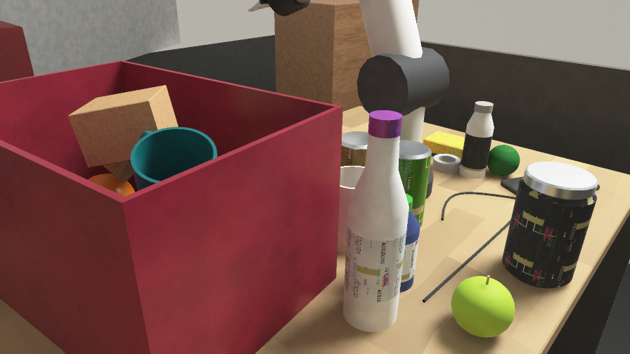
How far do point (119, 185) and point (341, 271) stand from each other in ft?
0.938

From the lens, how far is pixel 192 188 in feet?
1.103

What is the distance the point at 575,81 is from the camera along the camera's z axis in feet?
3.280

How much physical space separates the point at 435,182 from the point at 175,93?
46.5 centimetres

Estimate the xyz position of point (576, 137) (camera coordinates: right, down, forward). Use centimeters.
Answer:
(58.1, -8.8, 103.4)

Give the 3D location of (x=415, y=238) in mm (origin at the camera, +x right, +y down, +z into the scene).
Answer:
(115, 70, 529)

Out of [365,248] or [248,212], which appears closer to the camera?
[248,212]

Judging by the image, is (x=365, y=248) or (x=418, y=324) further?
(x=418, y=324)

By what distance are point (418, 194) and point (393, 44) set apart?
0.223m

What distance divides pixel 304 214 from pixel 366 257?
76 mm

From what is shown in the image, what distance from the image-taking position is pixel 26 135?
59.0 cm

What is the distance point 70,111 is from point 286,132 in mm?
378

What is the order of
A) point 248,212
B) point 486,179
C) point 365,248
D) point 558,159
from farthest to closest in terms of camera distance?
point 558,159 → point 486,179 → point 365,248 → point 248,212

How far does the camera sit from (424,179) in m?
0.640

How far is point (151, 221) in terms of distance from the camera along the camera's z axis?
0.313 metres

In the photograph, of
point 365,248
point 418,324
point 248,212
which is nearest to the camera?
point 248,212

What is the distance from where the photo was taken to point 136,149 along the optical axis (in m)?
0.407

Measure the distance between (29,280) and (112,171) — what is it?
135 mm

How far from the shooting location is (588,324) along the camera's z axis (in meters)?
1.148

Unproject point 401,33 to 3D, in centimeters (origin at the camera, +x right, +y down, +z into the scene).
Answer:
(12.5, -20.9, 67.5)

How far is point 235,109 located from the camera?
568 mm

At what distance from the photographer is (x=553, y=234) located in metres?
0.526
